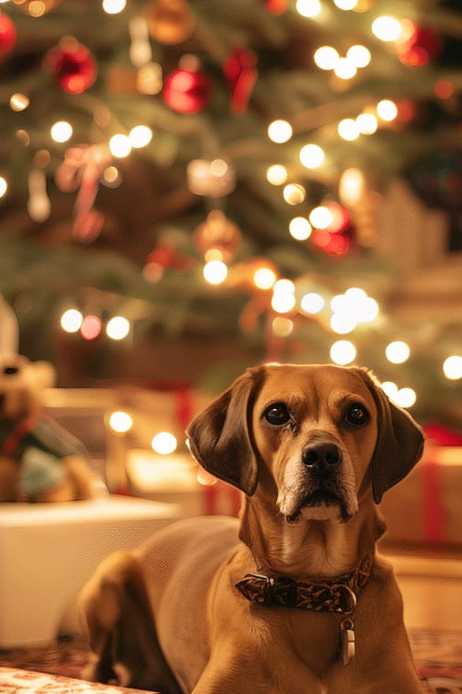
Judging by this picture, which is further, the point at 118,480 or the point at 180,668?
the point at 118,480

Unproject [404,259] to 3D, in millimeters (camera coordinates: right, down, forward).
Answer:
(604, -306, 5278)

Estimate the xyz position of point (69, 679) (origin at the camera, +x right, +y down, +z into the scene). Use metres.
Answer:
(-0.25, 0.52, 2.43)

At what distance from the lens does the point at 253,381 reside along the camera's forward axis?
2.16m

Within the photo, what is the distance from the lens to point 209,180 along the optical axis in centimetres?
483

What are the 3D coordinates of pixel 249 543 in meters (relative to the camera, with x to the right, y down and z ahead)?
(0.03, 0.28, 2.18)

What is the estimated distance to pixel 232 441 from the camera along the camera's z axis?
7.03 feet

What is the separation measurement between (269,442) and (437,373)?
2.46 meters

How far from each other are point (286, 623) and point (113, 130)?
2.66m

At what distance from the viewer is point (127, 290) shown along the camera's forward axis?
464 centimetres

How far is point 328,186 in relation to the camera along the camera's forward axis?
5.26 metres

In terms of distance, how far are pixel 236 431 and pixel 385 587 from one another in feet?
1.04

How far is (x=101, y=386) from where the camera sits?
551 centimetres

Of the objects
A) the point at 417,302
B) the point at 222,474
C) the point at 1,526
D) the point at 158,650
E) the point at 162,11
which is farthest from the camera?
the point at 417,302

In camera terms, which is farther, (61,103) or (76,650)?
(61,103)

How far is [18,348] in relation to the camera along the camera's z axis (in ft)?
17.2

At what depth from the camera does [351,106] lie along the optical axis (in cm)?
460

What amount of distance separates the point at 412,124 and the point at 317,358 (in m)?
0.89

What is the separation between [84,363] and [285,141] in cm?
137

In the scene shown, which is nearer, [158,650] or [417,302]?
[158,650]

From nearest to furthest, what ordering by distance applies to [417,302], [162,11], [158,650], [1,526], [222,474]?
[222,474] < [158,650] < [1,526] < [162,11] < [417,302]

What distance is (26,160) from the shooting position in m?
4.67

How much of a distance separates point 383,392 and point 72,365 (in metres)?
3.43
